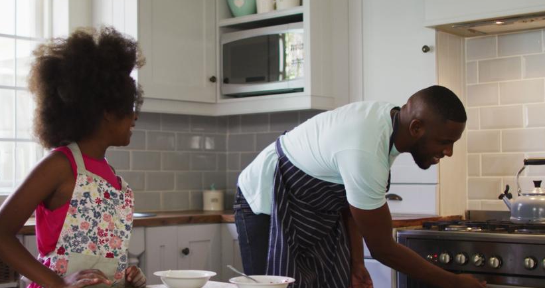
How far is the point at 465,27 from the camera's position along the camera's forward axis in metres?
3.27

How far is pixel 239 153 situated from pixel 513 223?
171cm

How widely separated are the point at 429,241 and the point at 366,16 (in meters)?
1.18

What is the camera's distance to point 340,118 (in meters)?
2.14

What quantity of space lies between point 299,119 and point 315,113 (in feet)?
0.33

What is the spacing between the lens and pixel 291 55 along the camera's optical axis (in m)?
3.63

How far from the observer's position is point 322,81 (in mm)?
3599

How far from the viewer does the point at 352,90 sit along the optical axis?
3.60 meters

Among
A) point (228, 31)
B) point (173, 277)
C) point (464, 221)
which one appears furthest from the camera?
point (228, 31)

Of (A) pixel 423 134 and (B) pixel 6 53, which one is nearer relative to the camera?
(A) pixel 423 134

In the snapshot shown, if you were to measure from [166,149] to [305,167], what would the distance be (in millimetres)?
1870

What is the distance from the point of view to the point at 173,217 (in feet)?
11.1

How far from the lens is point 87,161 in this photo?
182 cm

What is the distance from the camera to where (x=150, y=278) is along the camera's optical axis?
10.8ft

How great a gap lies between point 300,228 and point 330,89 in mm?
1430

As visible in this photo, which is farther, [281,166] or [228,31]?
[228,31]

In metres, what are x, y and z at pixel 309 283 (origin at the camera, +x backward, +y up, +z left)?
(-2.33, -0.43, -0.11)

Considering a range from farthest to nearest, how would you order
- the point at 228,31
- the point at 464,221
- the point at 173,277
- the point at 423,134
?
the point at 228,31
the point at 464,221
the point at 423,134
the point at 173,277

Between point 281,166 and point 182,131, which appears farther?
point 182,131

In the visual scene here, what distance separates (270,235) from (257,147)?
1.81 metres

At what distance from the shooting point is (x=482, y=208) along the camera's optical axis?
3463 millimetres

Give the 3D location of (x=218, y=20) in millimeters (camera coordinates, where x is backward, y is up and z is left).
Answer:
(-3949, 647, 282)

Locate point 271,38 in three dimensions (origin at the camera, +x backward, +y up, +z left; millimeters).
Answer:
(-3703, 517, 4)
